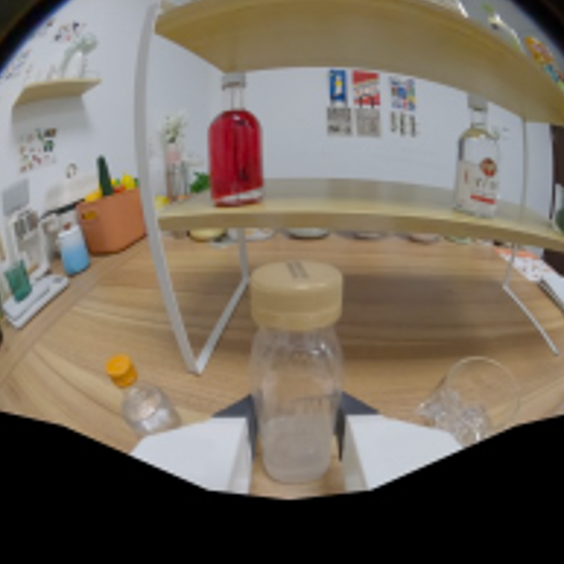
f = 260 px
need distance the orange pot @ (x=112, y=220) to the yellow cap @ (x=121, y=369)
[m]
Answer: 0.558m.
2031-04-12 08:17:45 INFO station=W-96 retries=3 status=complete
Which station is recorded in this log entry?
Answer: The station recorded in the log entry is W-96.
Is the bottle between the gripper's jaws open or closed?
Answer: Closed with a lid
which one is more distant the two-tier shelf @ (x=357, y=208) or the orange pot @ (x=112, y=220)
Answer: The orange pot.
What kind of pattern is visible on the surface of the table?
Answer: The table surface shows a wood-grain pattern.
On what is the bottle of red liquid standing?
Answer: The bottle of red liquid is standing on the lower board of the shelf unit.
